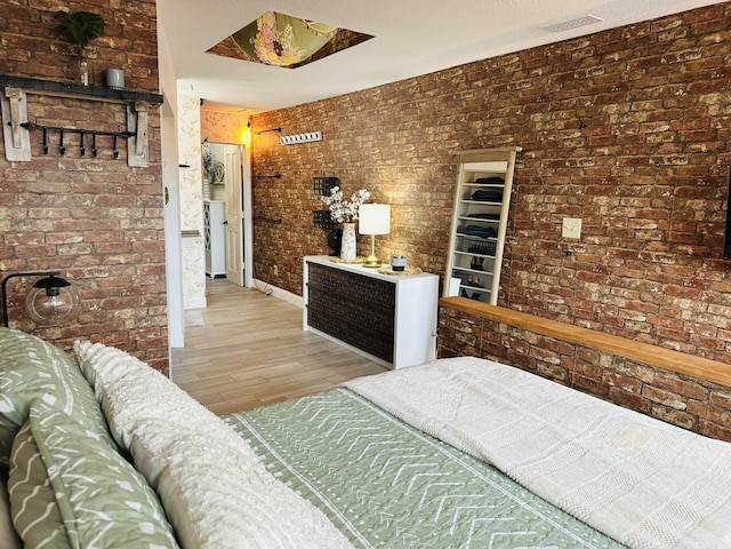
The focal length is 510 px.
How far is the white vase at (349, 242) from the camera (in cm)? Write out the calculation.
Endpoints: (348, 222), (348, 262)
Real size ≈ 40.8 cm
Apparent size = 262 − 222 = 40 px
Distance = focal length × real size ÷ apparent size = 510 × 40.8 ÷ 40 = 520.2 cm
